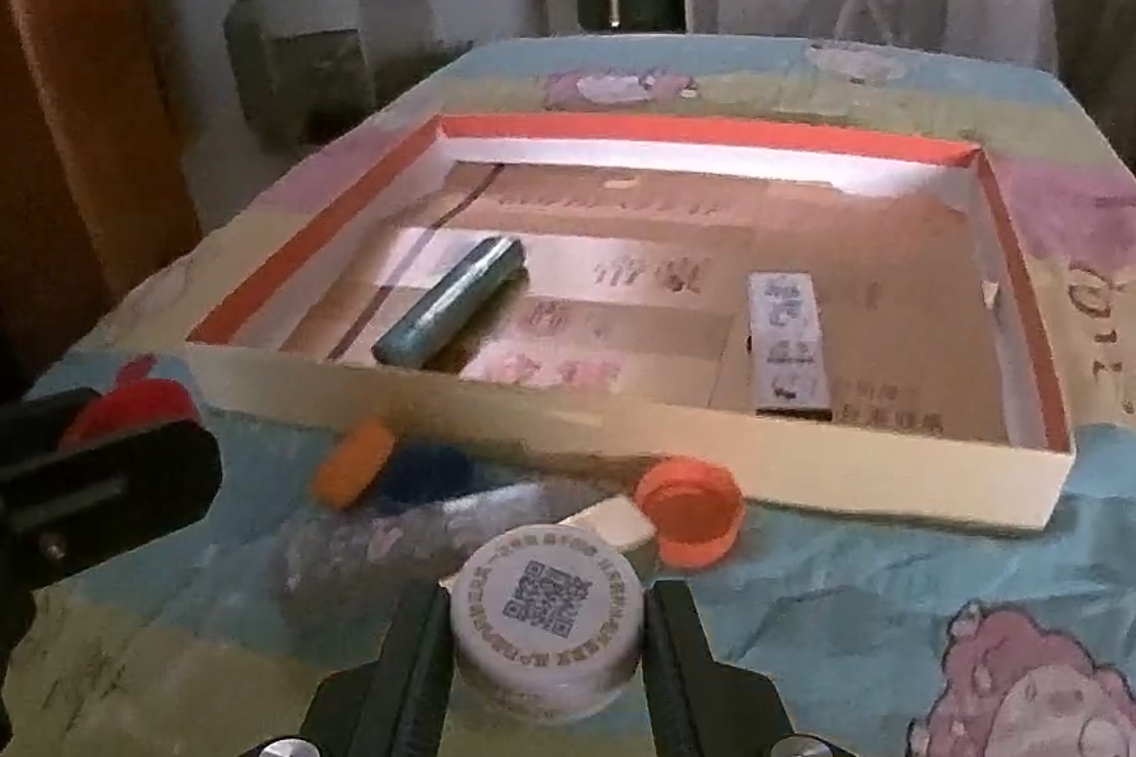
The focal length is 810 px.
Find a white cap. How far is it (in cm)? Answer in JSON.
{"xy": [541, 605], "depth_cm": 11.5}
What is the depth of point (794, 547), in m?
0.214
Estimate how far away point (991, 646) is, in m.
0.180
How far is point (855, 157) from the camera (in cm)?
36.9
